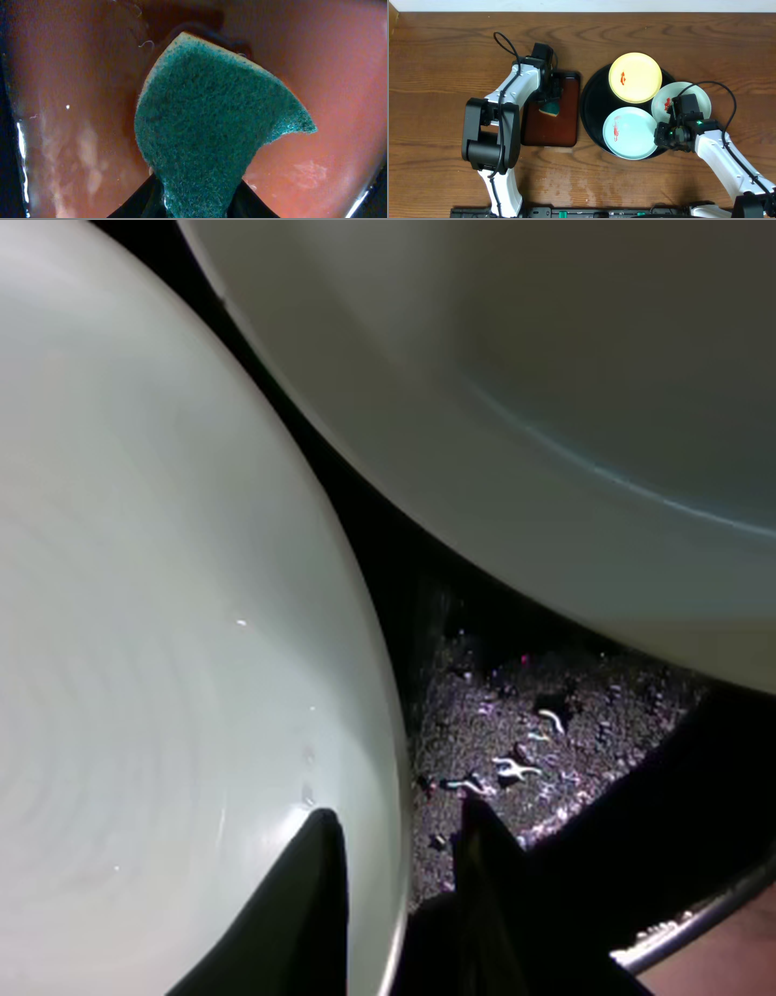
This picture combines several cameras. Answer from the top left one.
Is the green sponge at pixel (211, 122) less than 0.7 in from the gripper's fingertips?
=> No.
